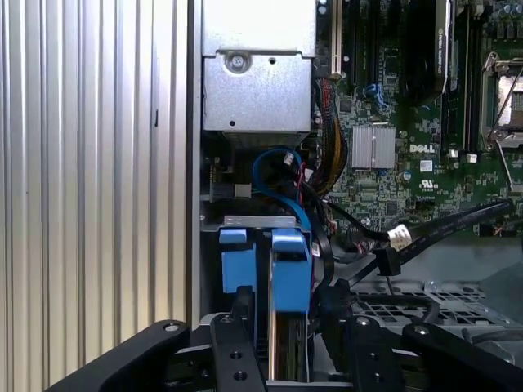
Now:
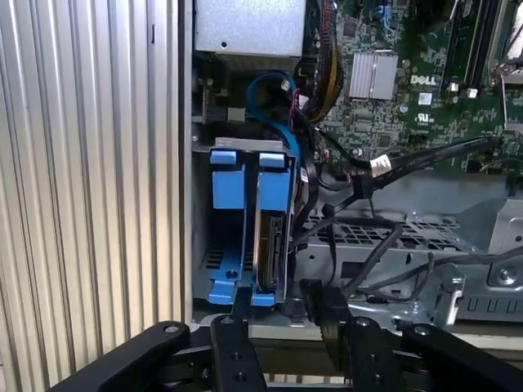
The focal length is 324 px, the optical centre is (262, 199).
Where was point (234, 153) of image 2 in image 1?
[244, 232]
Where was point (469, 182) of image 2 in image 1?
[484, 246]
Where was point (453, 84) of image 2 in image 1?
[452, 151]
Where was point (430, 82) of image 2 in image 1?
[428, 149]
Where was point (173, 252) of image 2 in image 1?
hidden
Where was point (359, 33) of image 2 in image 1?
[354, 108]
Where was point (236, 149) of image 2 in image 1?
[246, 227]
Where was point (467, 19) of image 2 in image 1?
[454, 92]
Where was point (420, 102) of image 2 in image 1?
[422, 169]
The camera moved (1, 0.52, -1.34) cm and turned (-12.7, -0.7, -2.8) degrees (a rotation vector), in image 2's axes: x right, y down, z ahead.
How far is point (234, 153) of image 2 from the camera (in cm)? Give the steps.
Same point in image 1: (244, 232)
Lens distortion: small
Without the rotation = (244, 232) rotated by (12.7, 0.7, 2.8) degrees = (248, 159)
Disparity in x = 248 - 234 = 14 px
Pixels from centre = 248 - 262 = -14 px
Depth = (focal length * move right - pixels from centre * move ahead) / disparity = (324 * 1 - (-14) * (-1.34)) / 14 = (324 - 18.76) / 14 = 305.24 / 14 = 21.8 cm
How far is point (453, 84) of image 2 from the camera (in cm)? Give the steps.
Same point in image 1: (452, 151)
Lens distortion: small
Without the rotation = (452, 151) rotated by (12.7, 0.7, 2.8) degrees = (473, 84)
Disparity in x = 473 - 453 = 20 px
Pixels from centre = 473 - 262 = 211 px
Depth = (focal length * move right - pixels from centre * move ahead) / disparity = (324 * 1 - 211 * (-1.34)) / 20 = (324 - (-282.74)) / 20 = 606.74 / 20 = 30.3 cm
